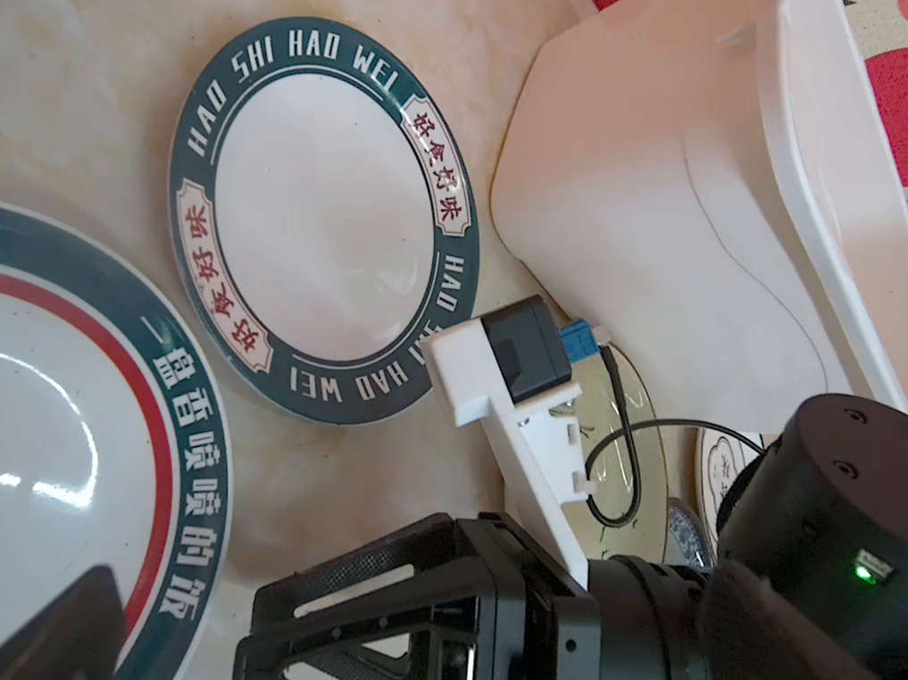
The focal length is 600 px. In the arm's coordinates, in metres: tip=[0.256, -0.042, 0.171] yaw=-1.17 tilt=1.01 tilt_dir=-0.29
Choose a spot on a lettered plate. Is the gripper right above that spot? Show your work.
Lettered plate: pixel (324, 207)
Where the gripper would land: (84, 495)
Error right in the picture: about 0.091 m
Error up in the picture: about 0.115 m
Picture right, in the arm's axes = (cos(yaw), sin(yaw)) = (cos(-1.17), sin(-1.17)) = (0.390, -0.921)
Picture up, in the arm's axes = (-sin(yaw), cos(yaw)) = (0.921, 0.390)
Move = error right * picture right + error up * picture up = 0.091 * (0.390, -0.921) + 0.115 * (0.921, 0.390) = (0.141, -0.039) m
Goal = tip + move = (0.256, -0.042) + (0.141, -0.039) = (0.397, -0.081) m
Distance to move = sqrt(0.141^2 + (-0.039)^2) = 0.146 m
Lined up (within 0.02 m)? 0.146 >= 0.02, so no
